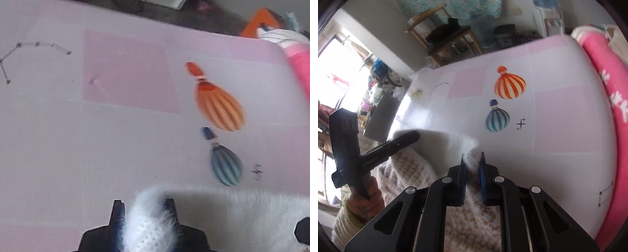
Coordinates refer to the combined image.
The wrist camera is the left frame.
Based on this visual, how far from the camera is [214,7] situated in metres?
1.73

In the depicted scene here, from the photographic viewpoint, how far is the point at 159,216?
9.6 cm

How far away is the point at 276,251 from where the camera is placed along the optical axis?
15.7cm

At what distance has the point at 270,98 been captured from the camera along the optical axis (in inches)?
12.70

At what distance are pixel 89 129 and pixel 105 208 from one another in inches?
2.46

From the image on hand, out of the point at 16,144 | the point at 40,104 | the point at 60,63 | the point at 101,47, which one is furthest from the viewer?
the point at 101,47

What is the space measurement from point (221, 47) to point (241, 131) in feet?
0.43

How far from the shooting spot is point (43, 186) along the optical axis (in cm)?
16.2

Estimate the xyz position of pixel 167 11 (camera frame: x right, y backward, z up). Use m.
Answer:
(0.074, -1.422, 0.635)

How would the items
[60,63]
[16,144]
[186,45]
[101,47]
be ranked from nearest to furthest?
1. [16,144]
2. [60,63]
3. [101,47]
4. [186,45]

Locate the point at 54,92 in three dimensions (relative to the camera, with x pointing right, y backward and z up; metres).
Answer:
(-0.080, -0.206, 0.028)

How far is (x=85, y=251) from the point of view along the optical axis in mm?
83

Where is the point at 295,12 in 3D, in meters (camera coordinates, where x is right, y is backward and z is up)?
(1.147, -1.855, 0.933)

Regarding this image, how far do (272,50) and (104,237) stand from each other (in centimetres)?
38.7

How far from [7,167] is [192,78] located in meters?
0.21

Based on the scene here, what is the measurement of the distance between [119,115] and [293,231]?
0.16 metres

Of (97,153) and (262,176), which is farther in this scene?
(262,176)

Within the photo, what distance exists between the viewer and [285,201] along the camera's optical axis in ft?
0.53

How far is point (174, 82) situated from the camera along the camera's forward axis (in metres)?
0.28

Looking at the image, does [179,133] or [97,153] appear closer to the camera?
[97,153]

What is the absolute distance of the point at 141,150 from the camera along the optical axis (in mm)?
213

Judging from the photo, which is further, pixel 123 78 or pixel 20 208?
pixel 123 78

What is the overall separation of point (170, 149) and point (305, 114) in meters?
0.22
